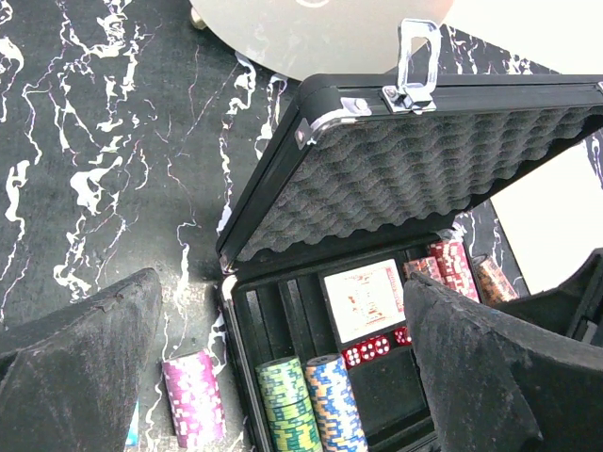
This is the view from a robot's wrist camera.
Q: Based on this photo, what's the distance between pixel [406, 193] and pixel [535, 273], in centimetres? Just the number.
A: 33.0
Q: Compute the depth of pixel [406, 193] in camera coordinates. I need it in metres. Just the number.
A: 0.364
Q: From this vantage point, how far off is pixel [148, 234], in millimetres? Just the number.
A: 360
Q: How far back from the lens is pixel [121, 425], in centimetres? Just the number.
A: 11.0
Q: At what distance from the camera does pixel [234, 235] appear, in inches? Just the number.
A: 11.9
